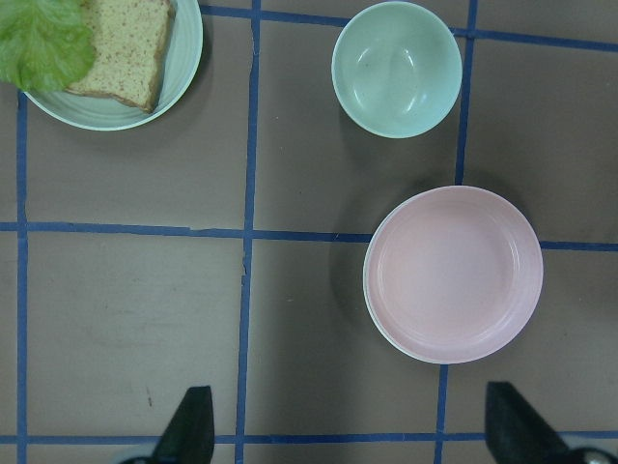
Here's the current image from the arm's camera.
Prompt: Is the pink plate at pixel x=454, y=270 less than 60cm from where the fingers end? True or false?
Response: True

